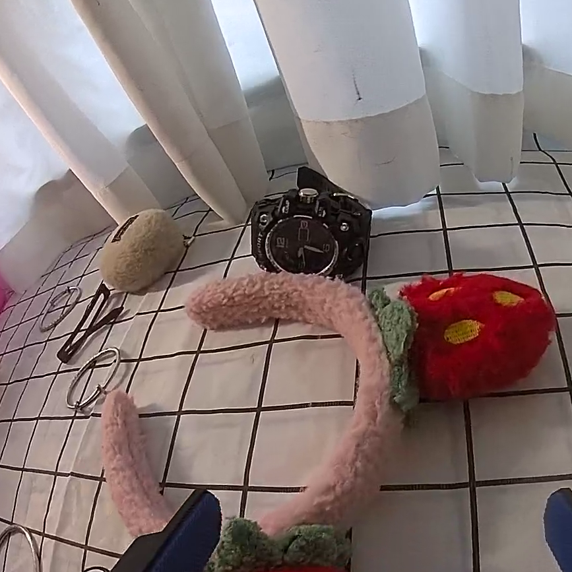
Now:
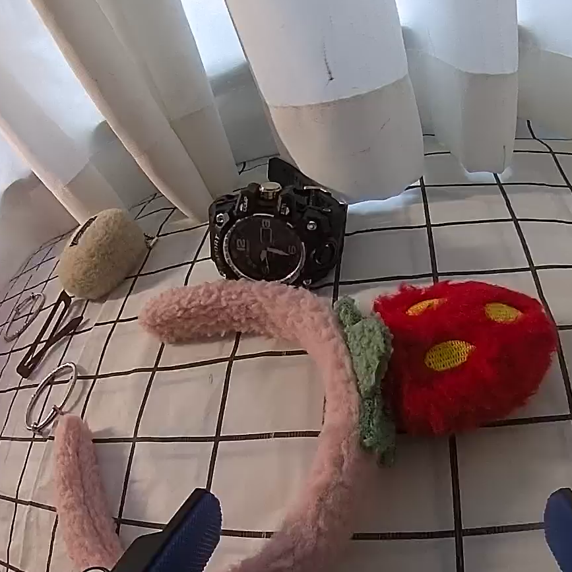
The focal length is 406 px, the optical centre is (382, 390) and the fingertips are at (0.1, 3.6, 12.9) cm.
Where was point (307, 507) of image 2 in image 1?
[346, 452]
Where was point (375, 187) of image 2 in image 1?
[396, 195]
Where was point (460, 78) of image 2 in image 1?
[472, 97]
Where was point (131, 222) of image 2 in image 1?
[171, 221]
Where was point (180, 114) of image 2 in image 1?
[217, 124]
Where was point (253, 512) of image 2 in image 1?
[290, 470]
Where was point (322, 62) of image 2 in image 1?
[351, 83]
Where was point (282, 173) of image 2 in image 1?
[311, 180]
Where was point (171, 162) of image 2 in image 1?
[209, 168]
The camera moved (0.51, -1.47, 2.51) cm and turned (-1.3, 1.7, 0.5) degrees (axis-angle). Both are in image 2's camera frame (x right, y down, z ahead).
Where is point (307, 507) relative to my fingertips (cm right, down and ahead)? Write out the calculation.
Match in image 1: (346, 452)
Lens distortion: small
Corrected for the turn = (346, 452) rotated by (1.3, -1.7, -0.5) degrees = (334, 443)
Parallax in y = 443 − 507 = -64 px
Pixels from centre = 443 − 390 = 53 px
Depth = (focal length × move down − pixels from centre × move ahead) ÷ parallax = (406 × (-1.47) − 53 × 2.51) ÷ (-64) = (-596.82 − 133.03) ÷ (-64) = -729.85 ÷ (-64) = 11.4 cm
Right of the camera = (x − centre x) × depth ÷ focal length = (307 − 382) × 11.4 ÷ 406 = -2.1 cm
Down from the camera = (y − centre y) × depth ÷ focal length = (507 − 390) × 11.4 ÷ 406 = 3.3 cm
From the fingertips = (right, down, depth) − fingertips = (-2.1, 3.3, 11.4) − (0.1, 3.6, 12.9) = (-2.2, -0.3, -1.5) cm
Between the fingers? maybe
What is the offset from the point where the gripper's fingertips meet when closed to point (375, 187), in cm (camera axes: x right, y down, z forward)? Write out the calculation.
Match in image 1: (396, 195)
Lens distortion: too large to triangulate
Estimated depth ≈ 20.6 cm
Right of the camera ≈ -0.4 cm
Down from the camera ≈ -11.3 cm
From the fingertips = (right, down, depth) − fingertips = (-0.4, -11.3, 20.6) − (0.1, 3.6, 12.9) = (-0.5, -14.9, 7.7) cm
Between the fingers? no
